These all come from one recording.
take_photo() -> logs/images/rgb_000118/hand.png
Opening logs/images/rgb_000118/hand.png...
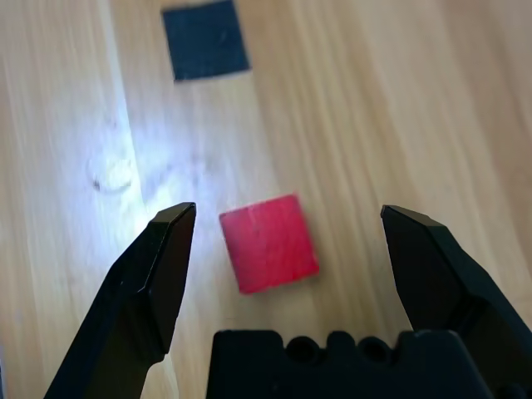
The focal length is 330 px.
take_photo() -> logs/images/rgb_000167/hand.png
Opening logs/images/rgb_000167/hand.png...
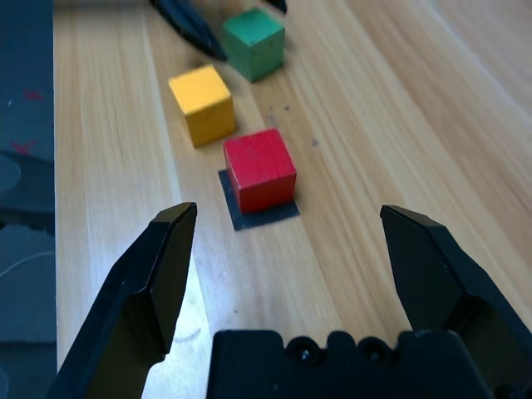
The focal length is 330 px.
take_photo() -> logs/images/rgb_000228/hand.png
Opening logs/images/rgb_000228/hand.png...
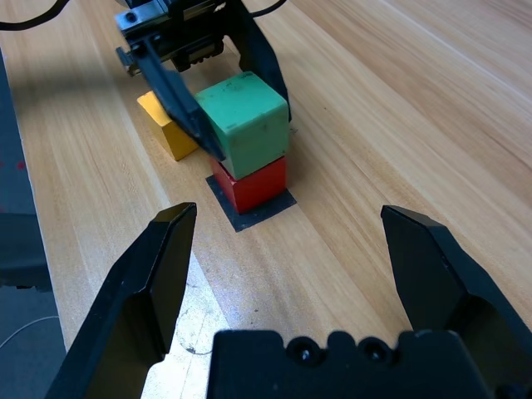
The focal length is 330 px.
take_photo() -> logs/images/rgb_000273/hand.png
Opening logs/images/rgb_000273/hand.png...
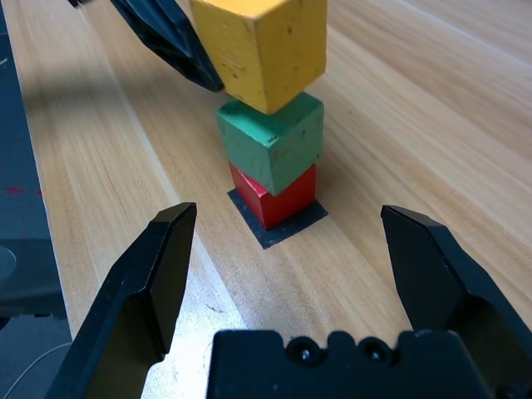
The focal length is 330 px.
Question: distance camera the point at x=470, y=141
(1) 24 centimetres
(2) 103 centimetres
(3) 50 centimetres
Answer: (1) 24 centimetres

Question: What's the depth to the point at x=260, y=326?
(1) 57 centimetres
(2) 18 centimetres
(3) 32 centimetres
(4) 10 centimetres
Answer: (2) 18 centimetres

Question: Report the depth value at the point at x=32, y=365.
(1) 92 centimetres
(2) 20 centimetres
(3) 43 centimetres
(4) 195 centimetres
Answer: (1) 92 centimetres

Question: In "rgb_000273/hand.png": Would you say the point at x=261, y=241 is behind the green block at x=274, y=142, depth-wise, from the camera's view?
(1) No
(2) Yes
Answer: (2) Yes

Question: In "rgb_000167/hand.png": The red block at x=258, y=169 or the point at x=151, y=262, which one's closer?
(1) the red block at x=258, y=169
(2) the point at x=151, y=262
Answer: (2) the point at x=151, y=262

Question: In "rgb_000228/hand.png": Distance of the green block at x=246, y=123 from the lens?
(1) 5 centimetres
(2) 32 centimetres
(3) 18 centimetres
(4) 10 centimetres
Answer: (3) 18 centimetres

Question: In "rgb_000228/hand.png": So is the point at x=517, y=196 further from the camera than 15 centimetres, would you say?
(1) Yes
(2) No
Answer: (1) Yes

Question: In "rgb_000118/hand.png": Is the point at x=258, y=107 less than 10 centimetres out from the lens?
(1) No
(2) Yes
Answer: (1) No

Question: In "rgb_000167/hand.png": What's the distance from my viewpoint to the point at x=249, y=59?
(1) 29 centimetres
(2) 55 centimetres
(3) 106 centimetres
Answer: (1) 29 centimetres

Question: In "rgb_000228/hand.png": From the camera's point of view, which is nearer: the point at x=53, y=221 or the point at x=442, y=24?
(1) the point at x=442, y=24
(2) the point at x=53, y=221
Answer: (2) the point at x=53, y=221

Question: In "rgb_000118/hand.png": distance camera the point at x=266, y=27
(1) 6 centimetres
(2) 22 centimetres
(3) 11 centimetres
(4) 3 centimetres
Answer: (2) 22 centimetres

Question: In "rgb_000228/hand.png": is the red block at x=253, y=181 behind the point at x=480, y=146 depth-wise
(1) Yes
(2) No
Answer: (2) No

